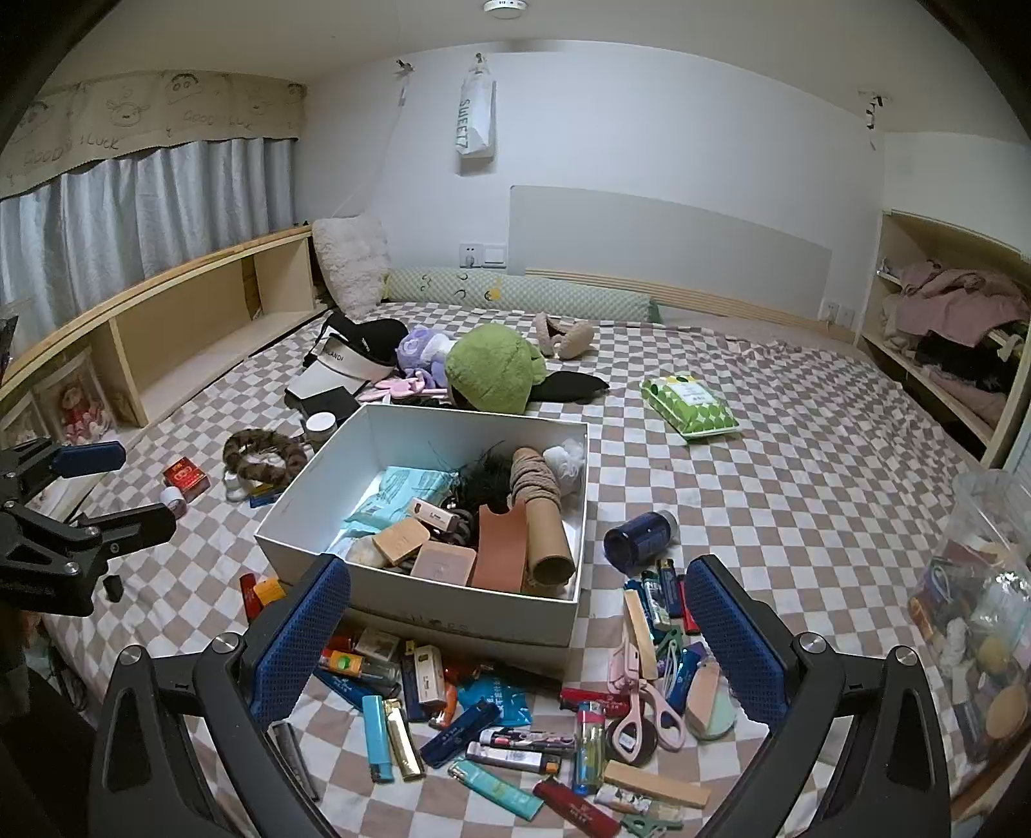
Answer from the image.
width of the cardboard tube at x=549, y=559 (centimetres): 3.8
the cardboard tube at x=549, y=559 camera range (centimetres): 36.2
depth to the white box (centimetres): 31.0
